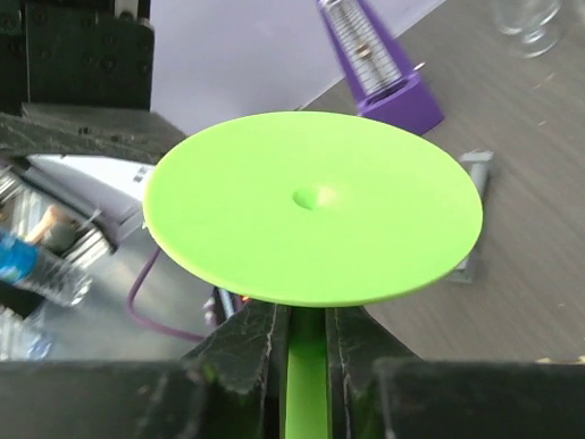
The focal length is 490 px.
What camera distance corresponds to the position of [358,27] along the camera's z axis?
0.522 m

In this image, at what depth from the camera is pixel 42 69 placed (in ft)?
0.651

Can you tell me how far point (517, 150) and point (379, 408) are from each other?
546 millimetres

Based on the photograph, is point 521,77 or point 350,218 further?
point 521,77

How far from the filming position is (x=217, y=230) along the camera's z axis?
3.77 inches

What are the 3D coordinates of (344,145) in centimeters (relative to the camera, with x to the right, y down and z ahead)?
(1.3, -1.9, 12.4)

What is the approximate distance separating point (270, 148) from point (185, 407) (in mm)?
92

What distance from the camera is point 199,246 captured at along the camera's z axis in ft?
0.303

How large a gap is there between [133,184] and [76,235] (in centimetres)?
47.3

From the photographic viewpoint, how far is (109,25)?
20.5 cm

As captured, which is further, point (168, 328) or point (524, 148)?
point (168, 328)

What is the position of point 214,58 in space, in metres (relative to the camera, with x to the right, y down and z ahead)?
(-0.118, -0.243, 0.753)

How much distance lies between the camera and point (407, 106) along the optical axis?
0.577 metres

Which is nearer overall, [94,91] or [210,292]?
[94,91]

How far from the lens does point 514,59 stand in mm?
585

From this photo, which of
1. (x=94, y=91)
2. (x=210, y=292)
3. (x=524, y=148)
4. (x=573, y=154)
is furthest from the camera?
(x=210, y=292)

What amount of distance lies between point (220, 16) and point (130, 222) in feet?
1.220

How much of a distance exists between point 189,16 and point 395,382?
0.747 metres

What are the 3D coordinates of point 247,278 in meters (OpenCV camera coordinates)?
(-0.008, 0.010, 0.086)

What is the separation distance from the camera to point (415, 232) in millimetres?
99

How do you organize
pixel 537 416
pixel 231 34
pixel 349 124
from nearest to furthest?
pixel 537 416
pixel 349 124
pixel 231 34

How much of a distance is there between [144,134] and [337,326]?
117 millimetres

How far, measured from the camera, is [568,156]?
481 mm
